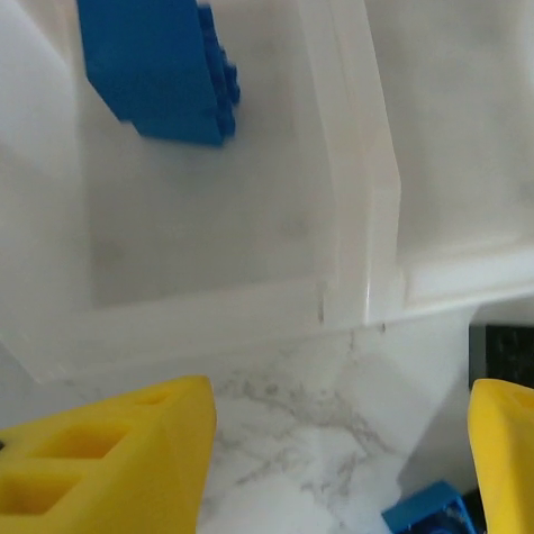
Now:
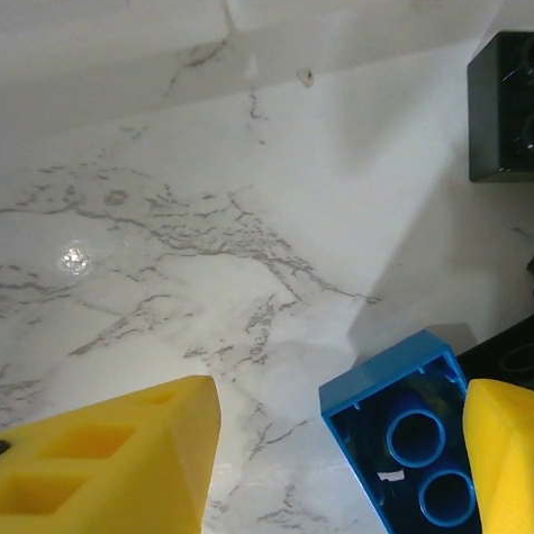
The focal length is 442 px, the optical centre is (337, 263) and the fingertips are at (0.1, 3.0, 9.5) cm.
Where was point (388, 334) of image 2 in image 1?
[421, 480]
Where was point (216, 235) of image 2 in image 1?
[325, 414]
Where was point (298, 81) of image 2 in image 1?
[377, 329]
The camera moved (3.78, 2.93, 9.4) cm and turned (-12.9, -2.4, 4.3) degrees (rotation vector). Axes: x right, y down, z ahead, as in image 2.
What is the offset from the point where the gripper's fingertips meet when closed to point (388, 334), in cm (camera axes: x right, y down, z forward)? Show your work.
Same point in image 1: (421, 480)
Lens distortion: small
Without the rotation = (421, 480) rotated by (12.9, 2.4, -4.3) degrees = (445, 362)
Disparity in x = 445 - 388 = 57 px
Pixels from centre = 445 - 337 = 108 px
Depth = (focal length · move right - pixels from centre · move ahead) / disparity = (442 · 3.78 - 108 · 9.4) / 57 = (1670.76 - 1015.2) / 57 = 655.56 / 57 = 11.5 cm
Right of the camera = (x - centre x) · depth / focal length = (388 - 337) · 11.5 / 442 = 1.3 cm
Down from the camera = (y - centre y) · depth / focal length = (334 - 263) · 11.5 / 442 = 1.8 cm
From the fingertips = (right, down, depth) - fingertips = (1.3, 1.8, 11.5) - (0.1, 3.0, 9.5) = (1.2, -1.2, 2.0) cm
Is that point where the fingertips would close? no
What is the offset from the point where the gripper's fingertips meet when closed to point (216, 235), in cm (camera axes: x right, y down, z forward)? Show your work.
Same point in image 1: (325, 414)
Lens distortion: small
Without the rotation = (325, 414) rotated by (12.9, 2.4, -4.3) degrees = (351, 309)
Disparity in x = 351 - 216 = 135 px
Pixels from centre = 351 - 337 = 14 px
Depth = (focal length · move right - pixels from centre · move ahead) / disparity = (442 · 3.78 - 14 · 9.4) / 135 = (1670.76 - 131.6) / 135 = 1539.16 / 135 = 11.4 cm
Right of the camera = (x - centre x) · depth / focal length = (216 - 337) · 11.4 / 442 = -3.1 cm
Down from the camera = (y - centre y) · depth / focal length = (235 - 263) · 11.4 / 442 = -0.7 cm
From the fingertips = (right, down, depth) - fingertips = (-3.1, -0.7, 11.4) - (0.1, 3.0, 9.5) = (-3.2, -3.7, 1.9) cm
Is that point where the fingertips would close? no
